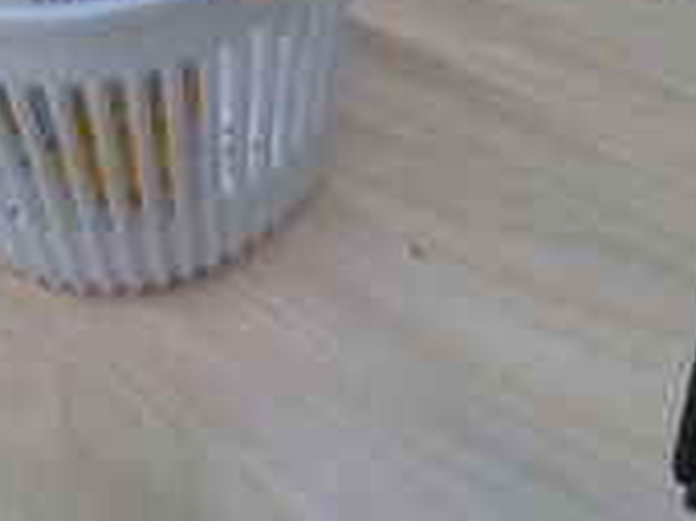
Hey, which is nearer the camera, pixel (193, 441) or pixel (551, 197)?
Answer:
Pixel (193, 441).
Distance of pixel (193, 441) relative to the basket seen at (111, 181)? Round it.
Answer:
7 centimeters.
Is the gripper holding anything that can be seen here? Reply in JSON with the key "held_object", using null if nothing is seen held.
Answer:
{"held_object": null}
Estimate the distance that separates pixel (551, 197) and pixel (229, 99). Round it.
Answer:
11 centimeters.
What distance separates the basket seen at (111, 181) from the camera? Round it.
Answer:
20 centimeters.
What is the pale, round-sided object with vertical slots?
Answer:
It is a plastic basket.
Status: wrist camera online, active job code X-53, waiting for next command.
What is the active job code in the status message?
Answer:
The active job code is X-53.
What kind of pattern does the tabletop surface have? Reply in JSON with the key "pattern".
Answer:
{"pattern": "wood grain"}
